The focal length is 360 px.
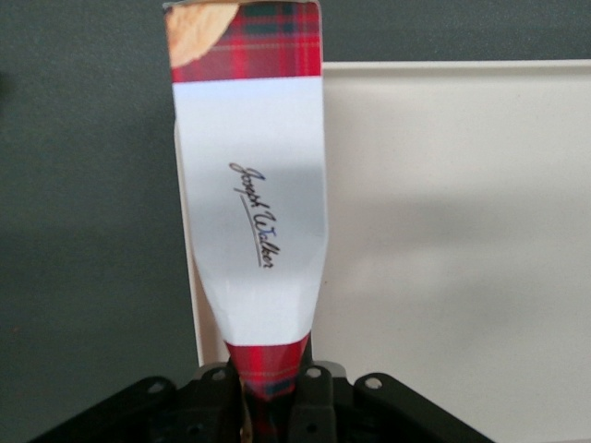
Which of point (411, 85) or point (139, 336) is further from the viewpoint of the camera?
point (139, 336)

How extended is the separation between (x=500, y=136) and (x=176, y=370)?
23.2 centimetres

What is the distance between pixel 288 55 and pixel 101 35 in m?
0.136

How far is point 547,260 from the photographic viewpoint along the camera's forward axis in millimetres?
218

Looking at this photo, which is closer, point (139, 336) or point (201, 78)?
point (201, 78)

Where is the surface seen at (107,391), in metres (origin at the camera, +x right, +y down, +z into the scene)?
(-0.116, 0.100, 0.216)

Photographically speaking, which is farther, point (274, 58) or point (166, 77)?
point (166, 77)

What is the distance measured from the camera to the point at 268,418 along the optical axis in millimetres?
109

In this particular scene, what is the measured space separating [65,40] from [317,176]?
0.519 feet

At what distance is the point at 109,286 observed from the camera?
20.0 cm

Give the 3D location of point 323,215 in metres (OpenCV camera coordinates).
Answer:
(0.007, -0.003, 0.095)

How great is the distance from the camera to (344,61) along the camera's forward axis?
0.593 feet

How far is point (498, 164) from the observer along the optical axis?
0.201 metres

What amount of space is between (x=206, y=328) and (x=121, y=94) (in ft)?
0.429

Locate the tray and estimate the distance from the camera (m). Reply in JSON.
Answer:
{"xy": [443, 231], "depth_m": 0.208}

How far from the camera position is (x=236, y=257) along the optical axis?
0.099m

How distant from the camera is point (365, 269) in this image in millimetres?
209

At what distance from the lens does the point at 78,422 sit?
0.094 meters
